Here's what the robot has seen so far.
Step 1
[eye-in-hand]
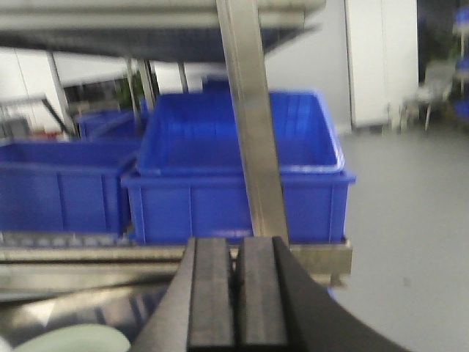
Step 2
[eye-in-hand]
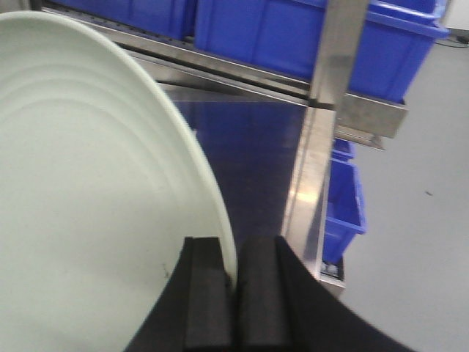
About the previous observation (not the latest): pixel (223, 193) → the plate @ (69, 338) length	345 millimeters
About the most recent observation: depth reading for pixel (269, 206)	425 millimeters
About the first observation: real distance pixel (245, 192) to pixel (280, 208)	91 millimeters
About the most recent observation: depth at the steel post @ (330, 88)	658 millimeters
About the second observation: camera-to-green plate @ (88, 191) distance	152 millimeters
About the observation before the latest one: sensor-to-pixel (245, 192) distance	707 millimeters
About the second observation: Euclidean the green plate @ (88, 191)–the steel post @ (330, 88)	578 millimeters
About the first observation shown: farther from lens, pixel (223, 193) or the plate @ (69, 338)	pixel (223, 193)
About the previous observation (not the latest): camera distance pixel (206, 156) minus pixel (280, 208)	244 millimeters
